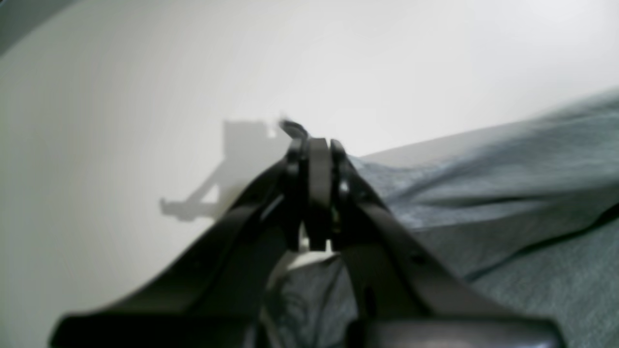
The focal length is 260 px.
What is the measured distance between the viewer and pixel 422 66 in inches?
9.02

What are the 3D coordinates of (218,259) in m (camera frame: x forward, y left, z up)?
(0.061, 0.022, -0.019)

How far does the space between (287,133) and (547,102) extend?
0.721ft

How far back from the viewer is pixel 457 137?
0.22 meters

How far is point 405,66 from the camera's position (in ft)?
0.76

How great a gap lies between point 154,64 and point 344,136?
0.21 metres

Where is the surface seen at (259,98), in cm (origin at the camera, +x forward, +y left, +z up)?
(24.8, 5.1, 7.3)

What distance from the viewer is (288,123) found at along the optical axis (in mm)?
238

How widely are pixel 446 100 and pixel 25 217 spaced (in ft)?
1.40

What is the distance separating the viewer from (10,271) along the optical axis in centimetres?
26.1

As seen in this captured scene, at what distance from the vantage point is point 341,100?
237 millimetres

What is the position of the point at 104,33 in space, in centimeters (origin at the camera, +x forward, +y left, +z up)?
(27.3, 22.2, 15.1)

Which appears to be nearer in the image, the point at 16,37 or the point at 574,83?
the point at 574,83

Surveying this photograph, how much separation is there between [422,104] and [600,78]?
14.2cm

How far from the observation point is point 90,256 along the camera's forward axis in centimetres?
25.7

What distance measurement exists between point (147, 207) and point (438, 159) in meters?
0.27

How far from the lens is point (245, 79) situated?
9.87 inches

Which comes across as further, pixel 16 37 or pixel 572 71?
pixel 16 37

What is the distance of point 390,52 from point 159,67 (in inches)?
8.89

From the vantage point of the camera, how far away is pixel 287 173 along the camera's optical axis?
3.80 inches
